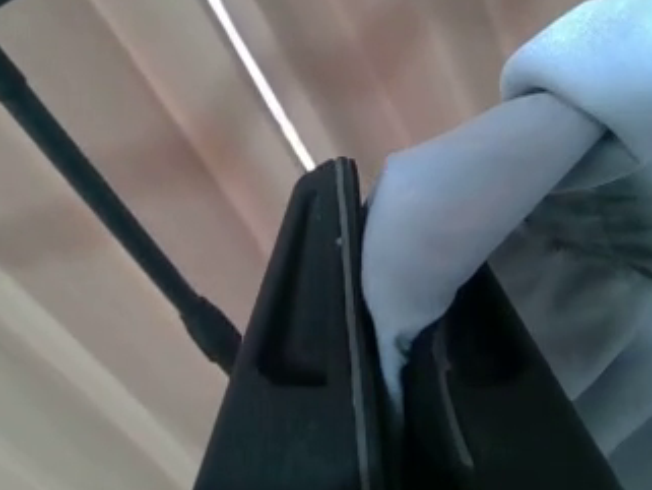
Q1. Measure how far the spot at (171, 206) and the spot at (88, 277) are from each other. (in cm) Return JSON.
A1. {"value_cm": 13.7}

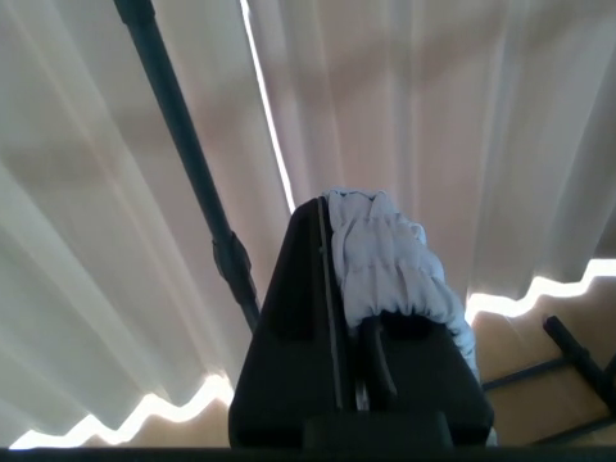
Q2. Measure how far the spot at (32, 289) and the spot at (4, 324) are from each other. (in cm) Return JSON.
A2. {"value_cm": 10.9}

